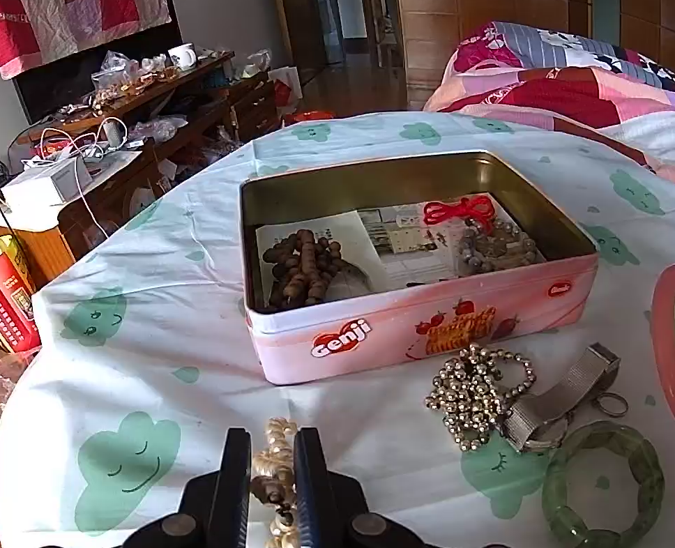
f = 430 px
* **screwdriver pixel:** Not visible
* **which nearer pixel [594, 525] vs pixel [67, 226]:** Pixel [594, 525]
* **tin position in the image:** [410, 330]
